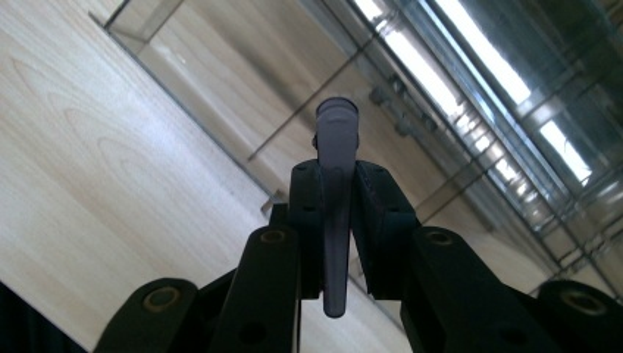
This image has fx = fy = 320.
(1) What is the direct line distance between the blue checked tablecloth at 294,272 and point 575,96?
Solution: I can't spot any blue checked tablecloth.
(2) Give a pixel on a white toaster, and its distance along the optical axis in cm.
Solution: This photo doesn't show any white toaster.
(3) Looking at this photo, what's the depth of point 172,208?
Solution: 23.0 cm
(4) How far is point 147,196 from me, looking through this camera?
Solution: 22.9 cm
